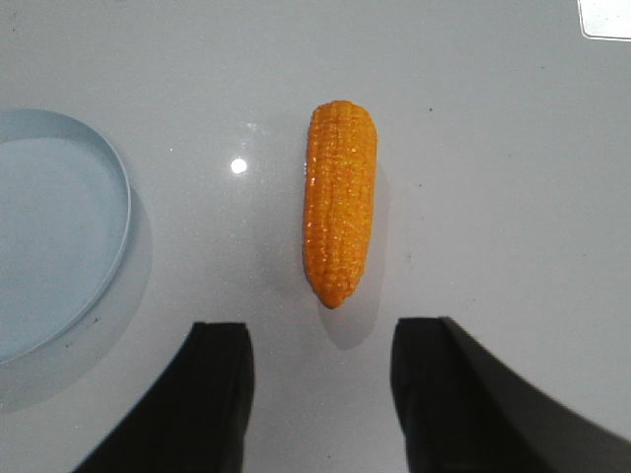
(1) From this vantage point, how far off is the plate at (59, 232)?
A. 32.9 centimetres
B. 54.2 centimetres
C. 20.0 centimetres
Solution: A
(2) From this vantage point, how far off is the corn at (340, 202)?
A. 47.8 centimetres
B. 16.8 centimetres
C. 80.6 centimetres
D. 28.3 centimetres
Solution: D
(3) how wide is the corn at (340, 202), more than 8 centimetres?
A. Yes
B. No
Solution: B
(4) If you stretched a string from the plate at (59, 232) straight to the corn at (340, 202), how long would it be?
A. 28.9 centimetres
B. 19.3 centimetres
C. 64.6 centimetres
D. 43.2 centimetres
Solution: B
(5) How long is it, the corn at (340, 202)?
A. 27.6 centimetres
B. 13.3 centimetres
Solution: B
